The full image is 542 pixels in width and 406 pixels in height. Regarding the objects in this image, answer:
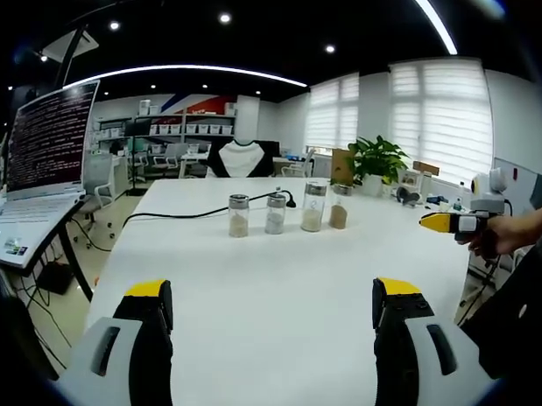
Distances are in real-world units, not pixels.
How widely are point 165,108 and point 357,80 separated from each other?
16.258 ft

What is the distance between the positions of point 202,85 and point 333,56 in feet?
11.949

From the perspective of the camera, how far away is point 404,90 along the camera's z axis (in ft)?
6.145

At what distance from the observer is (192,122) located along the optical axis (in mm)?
4516

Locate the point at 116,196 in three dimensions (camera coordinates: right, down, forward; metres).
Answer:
(-2.867, -0.112, 2.501)

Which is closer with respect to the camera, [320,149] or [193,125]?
[320,149]

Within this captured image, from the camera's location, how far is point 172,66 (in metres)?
2.661

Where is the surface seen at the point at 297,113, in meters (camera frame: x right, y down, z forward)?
(0.720, -2.484, 4.637)

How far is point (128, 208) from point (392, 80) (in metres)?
4.660

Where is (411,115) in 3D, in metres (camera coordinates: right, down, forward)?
(2.076, -1.292, 1.910)

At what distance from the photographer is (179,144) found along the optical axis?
12.981ft

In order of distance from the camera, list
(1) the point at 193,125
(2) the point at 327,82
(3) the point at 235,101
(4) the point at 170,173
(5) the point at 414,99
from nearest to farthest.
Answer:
(5) the point at 414,99 → (2) the point at 327,82 → (4) the point at 170,173 → (1) the point at 193,125 → (3) the point at 235,101

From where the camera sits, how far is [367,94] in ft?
8.413

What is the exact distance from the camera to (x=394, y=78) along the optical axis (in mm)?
1968

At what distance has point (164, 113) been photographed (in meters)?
4.110

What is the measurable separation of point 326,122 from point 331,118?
18.7cm

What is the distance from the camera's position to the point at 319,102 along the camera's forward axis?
381.5cm

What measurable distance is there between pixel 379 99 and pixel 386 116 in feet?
1.199

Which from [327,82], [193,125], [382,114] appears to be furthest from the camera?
[193,125]

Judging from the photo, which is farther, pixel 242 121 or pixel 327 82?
pixel 242 121

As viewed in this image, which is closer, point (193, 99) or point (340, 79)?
point (340, 79)

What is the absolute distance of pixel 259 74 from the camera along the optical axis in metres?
3.322

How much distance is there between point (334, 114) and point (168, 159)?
3.803 meters
